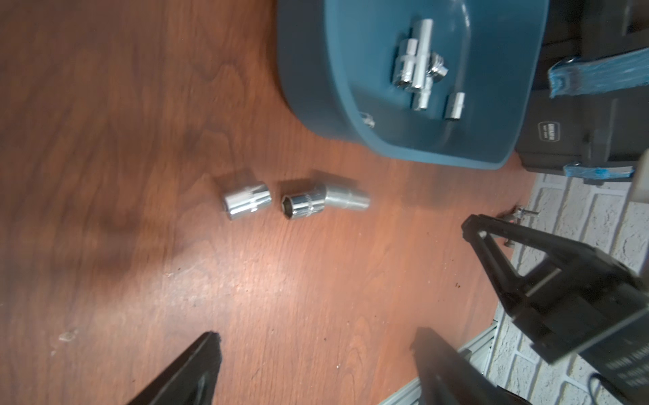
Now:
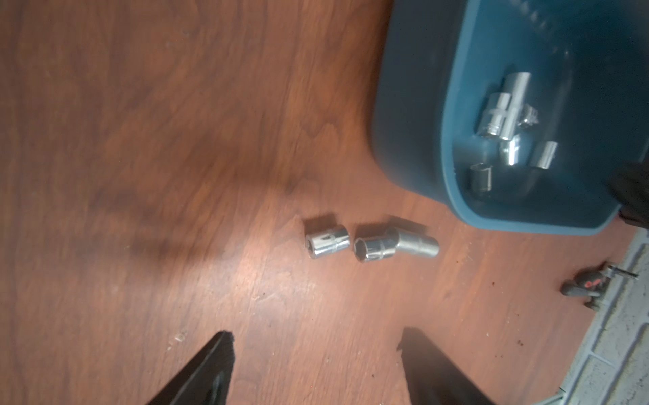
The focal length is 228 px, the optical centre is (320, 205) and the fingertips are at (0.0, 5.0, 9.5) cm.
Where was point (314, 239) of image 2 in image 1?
[228, 198]
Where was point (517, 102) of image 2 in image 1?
[425, 49]
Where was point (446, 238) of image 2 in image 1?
[378, 190]
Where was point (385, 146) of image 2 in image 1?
[295, 90]
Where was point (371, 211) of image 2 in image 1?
[296, 167]
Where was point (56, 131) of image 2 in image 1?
out of view
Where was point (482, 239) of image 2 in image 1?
[412, 191]
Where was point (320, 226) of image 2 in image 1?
[237, 185]
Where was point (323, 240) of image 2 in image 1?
[239, 198]
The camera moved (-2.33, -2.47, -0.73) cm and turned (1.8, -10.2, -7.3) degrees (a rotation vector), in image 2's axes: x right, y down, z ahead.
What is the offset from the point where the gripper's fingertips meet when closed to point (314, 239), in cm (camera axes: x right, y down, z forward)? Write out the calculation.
Match in image 1: (228, 198)
Lens distortion: small
Corrected for the turn = (228, 198) rotated by (-1.8, 10.2, 7.3) degrees = (274, 197)
Parallax in y = 197 − 239 = -42 px
Pixels from centre = 197 − 205 = -8 px
Depth = (focal length × move down − pixels from centre × move ahead) ÷ parallax = (228 × (-2.47) − (-8) × (-0.73)) ÷ (-42) = (-563.16 − 5.84) ÷ (-42) = -569 ÷ (-42) = 13.5 cm
Right of the camera = (x − centre x) × depth ÷ focal length = (314 − 320) × 13.5 ÷ 228 = -0.4 cm
Down from the camera = (y − centre y) × depth ÷ focal length = (239 − 205) × 13.5 ÷ 228 = 2.0 cm
From the fingertips = (right, down, depth) − fingertips = (-0.4, 2.0, 13.5) − (0.0, 5.0, 9.5) = (-0.4, -3.0, 4.0) cm
Between the fingers? no
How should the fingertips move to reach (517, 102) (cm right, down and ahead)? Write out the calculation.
Match in image 1: (425, 49)
Lens distortion: small, but non-square pixels can throw off triangulation
Depth by eye ≈ 18.0 cm
Right of the camera ≈ 15.6 cm
Down from the camera ≈ -7.7 cm
From the fingertips = (right, down, depth) − fingertips = (15.6, -7.7, 18.0) − (0.0, 5.0, 9.5) = (15.6, -12.7, 8.5) cm
Between the fingers? no
